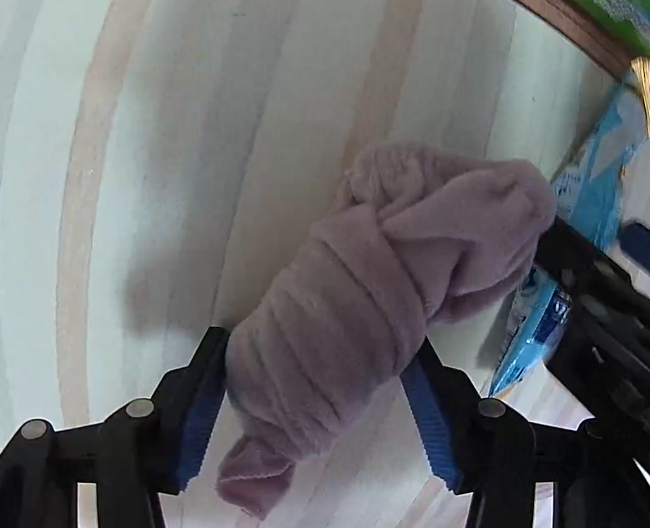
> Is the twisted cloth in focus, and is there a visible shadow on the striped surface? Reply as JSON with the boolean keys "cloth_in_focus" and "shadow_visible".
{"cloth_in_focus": true, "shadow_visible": true}
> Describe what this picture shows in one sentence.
A black gripper is positioned around a twisted mauve cloth on a pale striped surface, with a shiny blue packet and more black gripper parts to the right.
> How far away does the surface at (486, 49) sit from the point where this was shot? No need to be exact. Don't use digits.
One hundred seventeen millimetres.
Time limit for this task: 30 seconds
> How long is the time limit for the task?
30 seconds
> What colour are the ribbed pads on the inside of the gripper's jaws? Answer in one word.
Blue
